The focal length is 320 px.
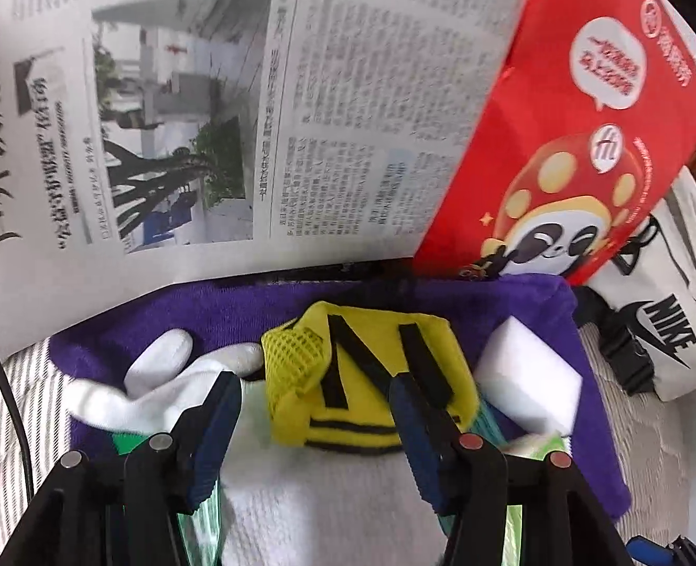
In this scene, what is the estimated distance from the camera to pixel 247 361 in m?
0.143

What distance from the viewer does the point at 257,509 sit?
99mm

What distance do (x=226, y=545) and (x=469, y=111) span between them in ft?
0.677

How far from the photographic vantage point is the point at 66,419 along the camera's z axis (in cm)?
11.8

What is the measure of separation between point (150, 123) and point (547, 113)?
17.2cm

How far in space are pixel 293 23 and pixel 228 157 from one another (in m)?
0.055

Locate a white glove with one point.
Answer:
[164, 384]

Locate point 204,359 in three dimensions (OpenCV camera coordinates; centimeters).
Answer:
(-6.5, 3.5, 13.4)

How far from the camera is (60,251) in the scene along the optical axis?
91 mm

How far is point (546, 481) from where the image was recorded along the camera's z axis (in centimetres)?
5.9

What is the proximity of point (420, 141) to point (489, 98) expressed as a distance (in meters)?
0.039

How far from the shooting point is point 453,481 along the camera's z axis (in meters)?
0.066

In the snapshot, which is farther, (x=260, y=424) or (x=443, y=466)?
(x=260, y=424)

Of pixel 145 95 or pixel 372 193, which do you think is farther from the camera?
pixel 372 193

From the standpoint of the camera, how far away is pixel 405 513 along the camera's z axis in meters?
0.104

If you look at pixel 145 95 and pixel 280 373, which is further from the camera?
pixel 280 373

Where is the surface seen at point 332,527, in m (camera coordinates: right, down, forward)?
(-0.004, 0.092, 0.096)

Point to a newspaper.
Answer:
[216,106]

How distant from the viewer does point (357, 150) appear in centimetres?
12.2
